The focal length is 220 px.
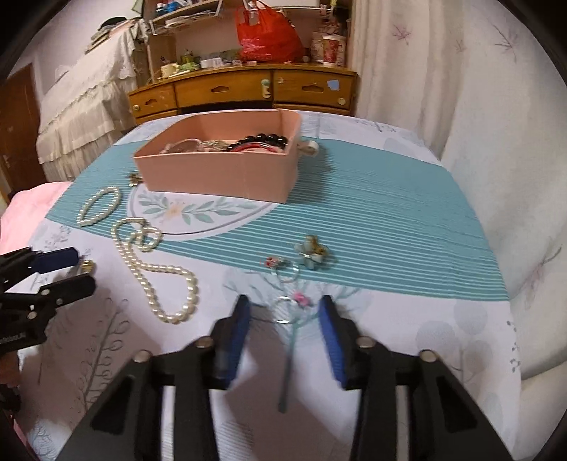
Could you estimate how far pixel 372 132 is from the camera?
31.8 cm

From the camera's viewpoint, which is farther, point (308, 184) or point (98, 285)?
point (308, 184)

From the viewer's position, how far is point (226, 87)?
0.758 m

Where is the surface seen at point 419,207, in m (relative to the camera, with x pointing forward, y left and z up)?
(0.193, -0.142, 0.039)

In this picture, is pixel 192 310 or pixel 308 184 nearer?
pixel 192 310

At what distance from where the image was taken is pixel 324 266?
0.149 metres

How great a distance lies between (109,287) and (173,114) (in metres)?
1.105

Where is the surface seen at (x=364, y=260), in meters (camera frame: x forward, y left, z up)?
(0.152, -0.060, -0.012)

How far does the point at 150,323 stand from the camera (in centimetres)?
11.9

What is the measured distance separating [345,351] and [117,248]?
0.656 feet

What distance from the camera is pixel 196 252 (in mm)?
157

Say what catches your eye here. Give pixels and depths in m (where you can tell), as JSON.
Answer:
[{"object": "pink flower", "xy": [292, 307], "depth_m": 0.130}, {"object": "pale blue flower brooch", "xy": [312, 253], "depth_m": 0.143}, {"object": "red-stone ring", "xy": [281, 265]}]

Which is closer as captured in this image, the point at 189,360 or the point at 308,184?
the point at 189,360

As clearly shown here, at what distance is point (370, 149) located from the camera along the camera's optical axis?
0.271 m

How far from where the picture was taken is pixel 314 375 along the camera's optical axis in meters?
0.103

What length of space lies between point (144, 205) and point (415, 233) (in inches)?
10.64

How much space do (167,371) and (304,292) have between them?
9.5cm

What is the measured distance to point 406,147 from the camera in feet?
0.947
